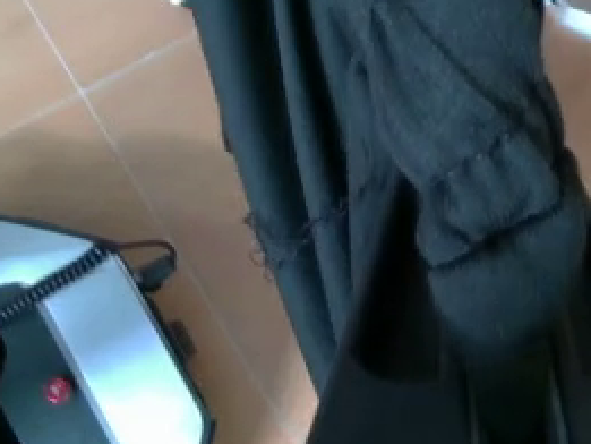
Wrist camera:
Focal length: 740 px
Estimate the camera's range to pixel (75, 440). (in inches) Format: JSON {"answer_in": 34.7}
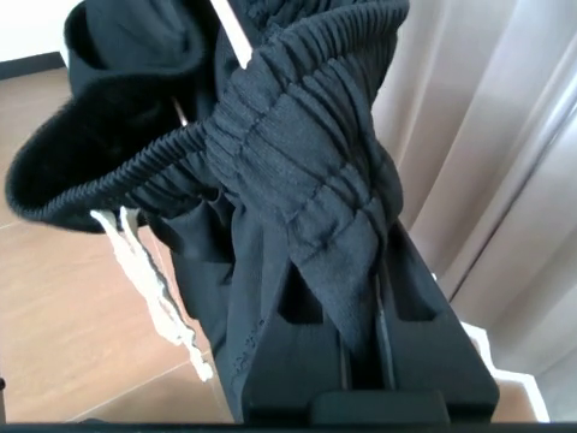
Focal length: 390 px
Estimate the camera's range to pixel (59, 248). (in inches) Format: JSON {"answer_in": 57.4}
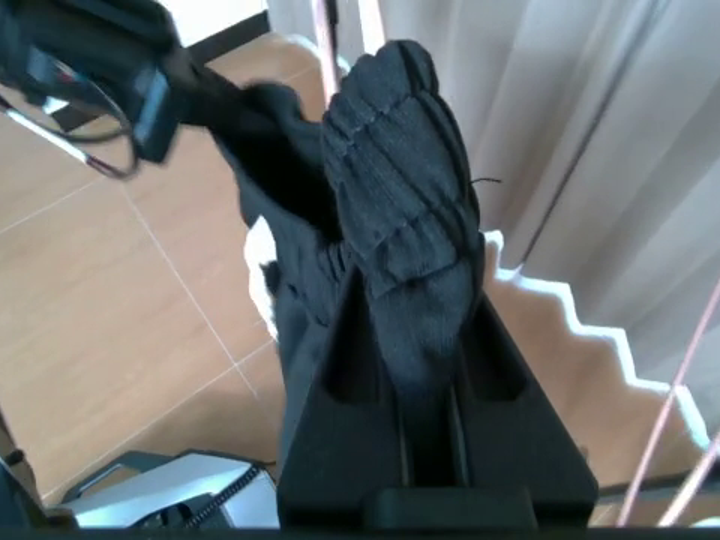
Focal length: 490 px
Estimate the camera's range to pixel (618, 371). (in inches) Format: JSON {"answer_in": 52.4}
